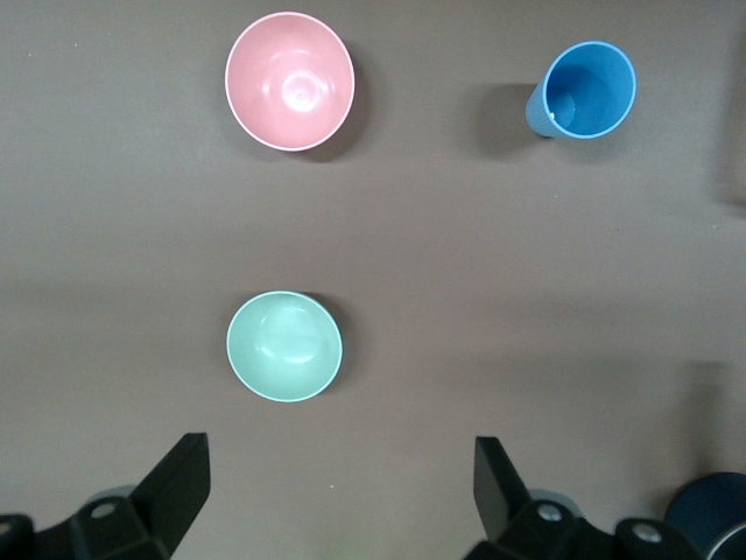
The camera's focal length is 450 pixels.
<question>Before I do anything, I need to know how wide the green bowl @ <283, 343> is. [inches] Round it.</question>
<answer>5in</answer>
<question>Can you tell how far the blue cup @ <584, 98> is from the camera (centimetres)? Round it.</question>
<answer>48cm</answer>
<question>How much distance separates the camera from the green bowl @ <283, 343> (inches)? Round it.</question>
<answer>22in</answer>
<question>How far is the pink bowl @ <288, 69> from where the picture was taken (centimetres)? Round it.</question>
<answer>50cm</answer>
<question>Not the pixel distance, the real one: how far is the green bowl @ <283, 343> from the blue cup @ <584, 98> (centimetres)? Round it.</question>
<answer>44cm</answer>
